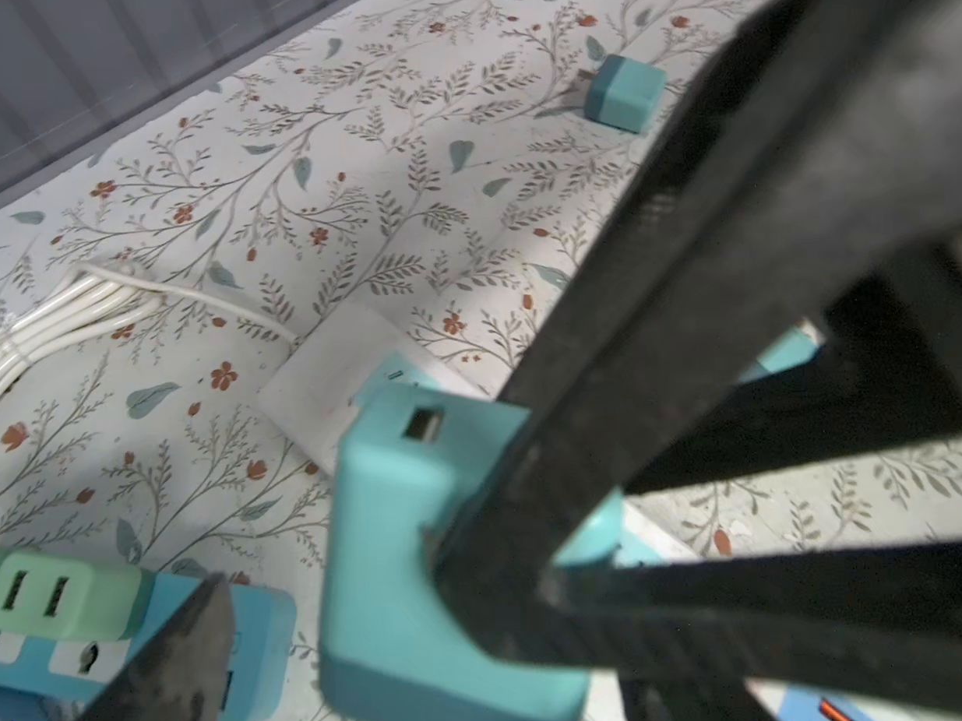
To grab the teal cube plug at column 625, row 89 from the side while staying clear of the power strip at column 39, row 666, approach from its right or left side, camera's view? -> Right.
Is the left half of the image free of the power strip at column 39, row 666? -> No.
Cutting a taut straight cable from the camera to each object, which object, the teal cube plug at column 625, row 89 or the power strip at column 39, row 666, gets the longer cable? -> The teal cube plug.
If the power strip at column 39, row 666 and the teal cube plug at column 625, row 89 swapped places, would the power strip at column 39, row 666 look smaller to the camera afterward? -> Yes.
